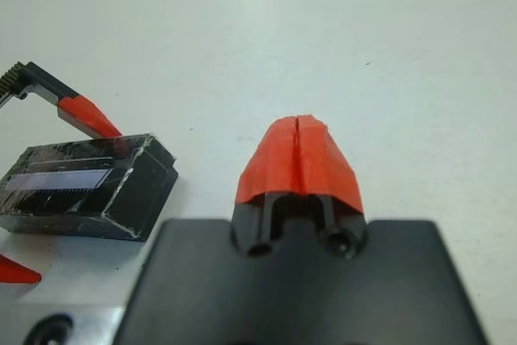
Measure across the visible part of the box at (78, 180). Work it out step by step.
True span: about 5.5 cm
Edge pixels: (74, 236), (81, 140)
Span in pixels = sqrt((81 - 74)^2 + (236 - 140)^2) = 96 px
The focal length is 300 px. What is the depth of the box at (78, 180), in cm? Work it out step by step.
Distance from the camera = focal length * true span / span in pixels = 300 * 5.5 / 96 = 17.2 cm
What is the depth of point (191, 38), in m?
0.33
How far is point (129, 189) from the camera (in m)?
0.16
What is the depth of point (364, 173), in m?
0.17
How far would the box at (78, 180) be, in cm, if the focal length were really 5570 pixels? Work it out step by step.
Distance from the camera = focal length * true span / span in pixels = 5570 * 5.5 / 96 = 319.1 cm
